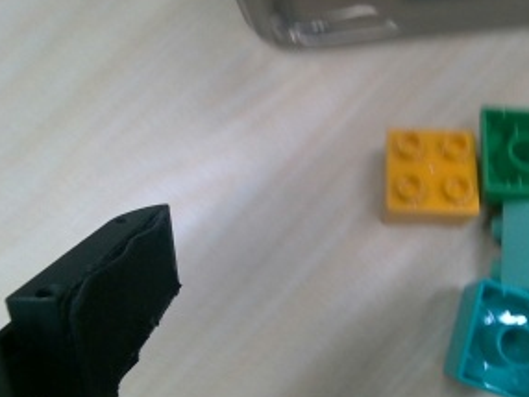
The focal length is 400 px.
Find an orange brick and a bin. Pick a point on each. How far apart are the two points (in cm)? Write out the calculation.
Orange brick: at (431, 174), depth ~ 14.1 cm
Bin: at (450, 10), depth ~ 18.4 cm
Gap across the image ~ 8.1 cm
Depth gap = 18.4 - 14.1 = 4.3 cm
Distance = sqrt(gap across the image**2 + depth gap**2) = sqrt(8.1**2 + 4.3**2) = 9.2 cm
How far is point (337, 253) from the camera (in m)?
0.154
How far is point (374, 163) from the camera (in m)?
0.165
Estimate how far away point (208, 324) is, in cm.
14.8
